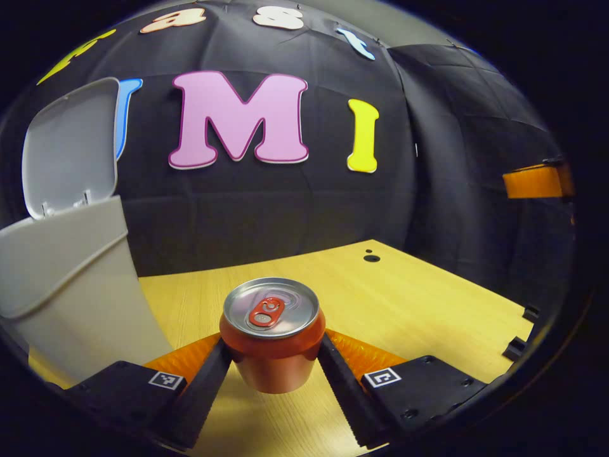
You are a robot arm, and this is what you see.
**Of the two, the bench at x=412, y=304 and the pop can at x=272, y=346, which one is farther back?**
The bench

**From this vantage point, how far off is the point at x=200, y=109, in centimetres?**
About 34.1 cm

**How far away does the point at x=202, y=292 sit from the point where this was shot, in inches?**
About 17.2 in

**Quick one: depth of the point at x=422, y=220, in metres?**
About 0.799 m

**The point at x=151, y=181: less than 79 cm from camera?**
Yes

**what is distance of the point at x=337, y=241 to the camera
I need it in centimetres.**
About 71.2 cm

